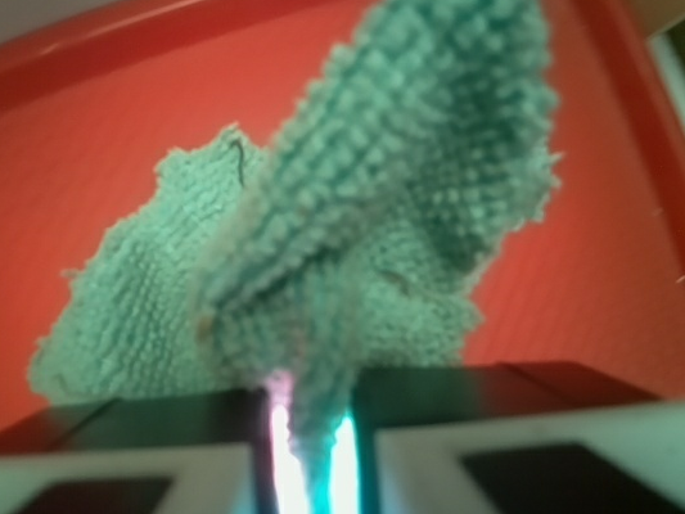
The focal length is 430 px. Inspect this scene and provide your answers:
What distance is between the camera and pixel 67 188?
0.168m

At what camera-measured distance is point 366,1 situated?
19.5 centimetres

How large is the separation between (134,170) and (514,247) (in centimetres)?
17.0

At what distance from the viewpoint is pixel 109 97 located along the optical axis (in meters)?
0.173

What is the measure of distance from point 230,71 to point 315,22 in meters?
0.045

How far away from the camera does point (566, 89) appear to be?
0.206 m

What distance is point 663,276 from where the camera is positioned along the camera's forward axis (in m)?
0.206

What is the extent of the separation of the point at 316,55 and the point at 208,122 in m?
0.056

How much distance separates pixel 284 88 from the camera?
18.5 centimetres

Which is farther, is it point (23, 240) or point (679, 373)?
point (679, 373)

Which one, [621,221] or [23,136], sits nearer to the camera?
[23,136]

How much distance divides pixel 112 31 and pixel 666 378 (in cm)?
29.9

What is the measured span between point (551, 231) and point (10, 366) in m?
0.244

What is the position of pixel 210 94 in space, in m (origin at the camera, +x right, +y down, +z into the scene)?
(-0.057, -0.070, 0.180)

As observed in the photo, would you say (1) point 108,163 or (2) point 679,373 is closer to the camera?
(1) point 108,163

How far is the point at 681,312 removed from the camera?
0.205 metres

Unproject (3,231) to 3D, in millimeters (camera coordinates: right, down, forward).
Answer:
(-142, -11, 162)

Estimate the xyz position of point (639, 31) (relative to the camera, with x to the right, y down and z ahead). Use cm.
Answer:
(14.2, -10.7, 19.7)

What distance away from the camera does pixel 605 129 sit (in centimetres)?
20.7

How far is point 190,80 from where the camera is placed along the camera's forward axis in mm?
179

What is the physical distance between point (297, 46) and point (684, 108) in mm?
208
